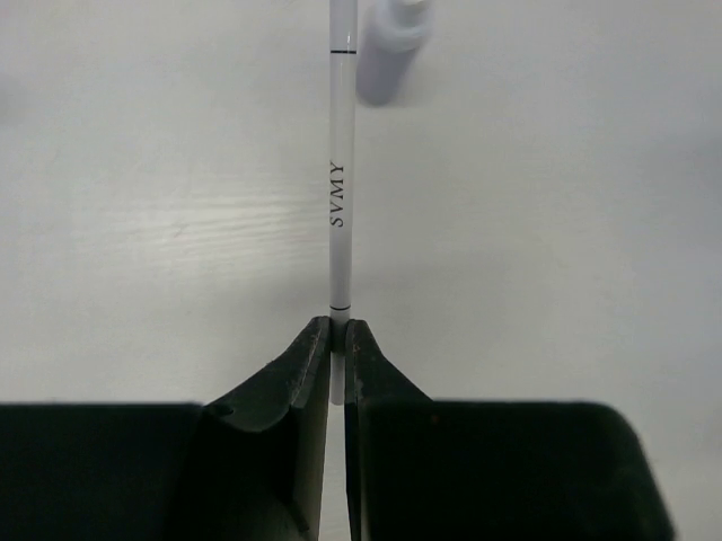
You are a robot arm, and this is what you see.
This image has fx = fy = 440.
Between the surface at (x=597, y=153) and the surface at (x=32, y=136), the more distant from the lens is the surface at (x=597, y=153).
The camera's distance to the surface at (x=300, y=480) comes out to 0.09 m.
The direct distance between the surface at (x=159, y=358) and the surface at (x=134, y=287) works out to 0.05 m.
